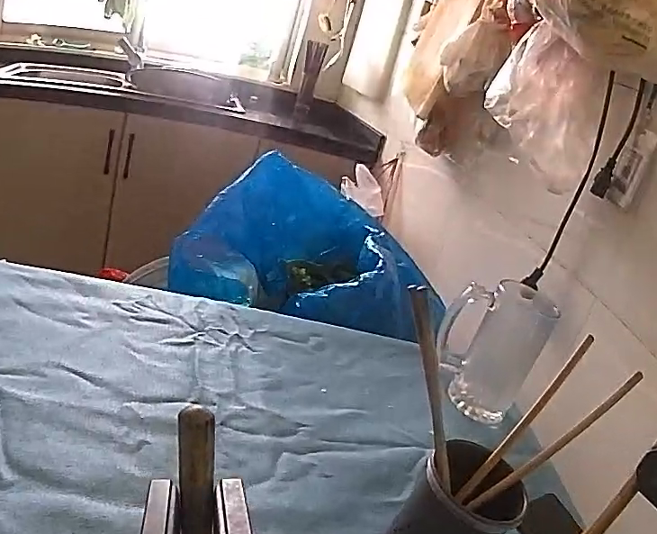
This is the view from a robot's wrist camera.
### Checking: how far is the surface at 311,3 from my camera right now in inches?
74.4 inches or so.

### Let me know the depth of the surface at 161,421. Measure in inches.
Estimated at 17.2 inches.

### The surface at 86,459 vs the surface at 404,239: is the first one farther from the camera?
no

